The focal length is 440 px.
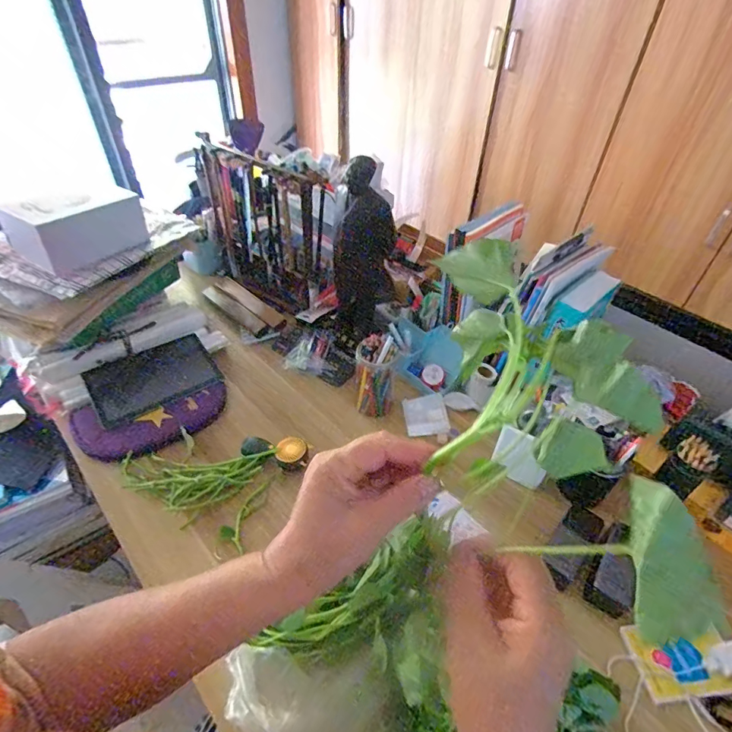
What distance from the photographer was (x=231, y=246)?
1.202 meters

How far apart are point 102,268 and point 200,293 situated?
1.211 ft

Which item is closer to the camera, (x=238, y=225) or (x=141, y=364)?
(x=141, y=364)

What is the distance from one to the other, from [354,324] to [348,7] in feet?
5.522

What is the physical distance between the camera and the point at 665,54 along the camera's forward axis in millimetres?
1060

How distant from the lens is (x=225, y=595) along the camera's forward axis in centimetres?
28.2

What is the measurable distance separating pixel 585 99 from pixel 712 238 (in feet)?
1.697

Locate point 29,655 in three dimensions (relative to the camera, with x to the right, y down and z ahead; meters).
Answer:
(-0.211, 0.182, 0.274)

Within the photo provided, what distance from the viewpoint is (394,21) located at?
1695 mm

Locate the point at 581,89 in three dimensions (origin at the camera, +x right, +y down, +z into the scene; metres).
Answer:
(0.610, -0.782, 1.234)

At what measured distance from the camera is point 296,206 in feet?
3.206

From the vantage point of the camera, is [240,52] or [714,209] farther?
[240,52]

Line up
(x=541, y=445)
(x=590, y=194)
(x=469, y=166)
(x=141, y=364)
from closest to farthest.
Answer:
(x=541, y=445), (x=141, y=364), (x=590, y=194), (x=469, y=166)

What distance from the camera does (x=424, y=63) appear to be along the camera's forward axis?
1.606 m

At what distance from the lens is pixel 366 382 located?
0.847m

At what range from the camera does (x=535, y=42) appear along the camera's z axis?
50.16 inches

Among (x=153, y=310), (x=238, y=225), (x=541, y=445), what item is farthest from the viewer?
(x=238, y=225)

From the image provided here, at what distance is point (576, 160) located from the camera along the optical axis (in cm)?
131.3

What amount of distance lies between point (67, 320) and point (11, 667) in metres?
0.739

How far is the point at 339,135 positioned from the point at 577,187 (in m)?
1.293

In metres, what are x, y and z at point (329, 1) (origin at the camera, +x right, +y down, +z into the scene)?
(-0.161, -1.595, 1.908)

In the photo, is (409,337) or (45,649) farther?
(409,337)

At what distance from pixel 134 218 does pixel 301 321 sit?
448 millimetres
